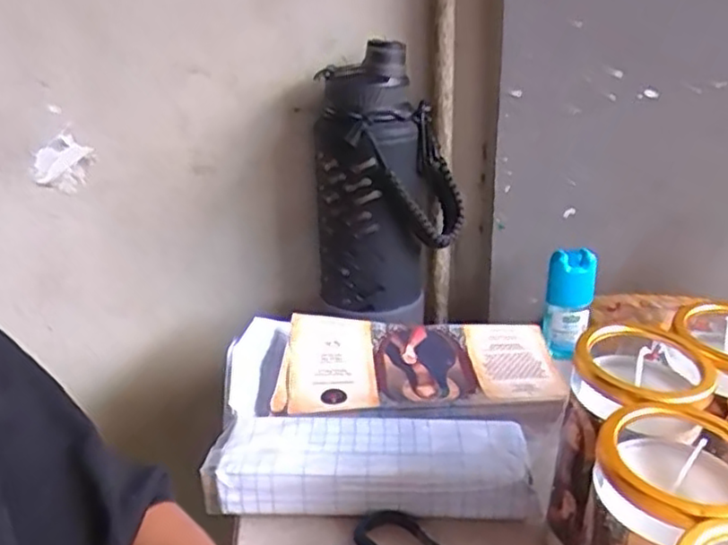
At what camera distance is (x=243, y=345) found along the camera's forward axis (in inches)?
23.21

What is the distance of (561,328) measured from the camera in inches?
23.31

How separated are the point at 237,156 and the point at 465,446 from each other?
349mm

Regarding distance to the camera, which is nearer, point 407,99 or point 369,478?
point 369,478

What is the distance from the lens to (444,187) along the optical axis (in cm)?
60.6

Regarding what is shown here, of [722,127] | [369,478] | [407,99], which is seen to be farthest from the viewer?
[722,127]

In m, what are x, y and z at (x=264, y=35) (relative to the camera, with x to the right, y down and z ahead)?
(-0.087, -0.207, 0.590)

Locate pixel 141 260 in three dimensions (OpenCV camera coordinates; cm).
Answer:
(-22.1, -1.2, 67.1)

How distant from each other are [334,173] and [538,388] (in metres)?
0.237

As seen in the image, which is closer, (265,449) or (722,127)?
(265,449)

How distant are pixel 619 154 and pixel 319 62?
30.0 centimetres

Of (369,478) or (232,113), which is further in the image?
(232,113)

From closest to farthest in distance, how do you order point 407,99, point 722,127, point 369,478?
point 369,478
point 407,99
point 722,127

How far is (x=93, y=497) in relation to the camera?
0.339 m

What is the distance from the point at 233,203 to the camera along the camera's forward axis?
2.152ft

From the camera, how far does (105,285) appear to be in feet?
2.213

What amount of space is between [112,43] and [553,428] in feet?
1.594

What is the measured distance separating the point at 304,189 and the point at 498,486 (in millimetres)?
351

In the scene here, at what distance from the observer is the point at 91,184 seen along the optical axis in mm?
642

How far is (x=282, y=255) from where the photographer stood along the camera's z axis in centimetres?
69.6

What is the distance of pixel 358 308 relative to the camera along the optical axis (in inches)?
23.67

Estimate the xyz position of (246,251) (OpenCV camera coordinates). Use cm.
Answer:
(-11.8, -2.1, 68.0)

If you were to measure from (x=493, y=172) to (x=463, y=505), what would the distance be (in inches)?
12.65
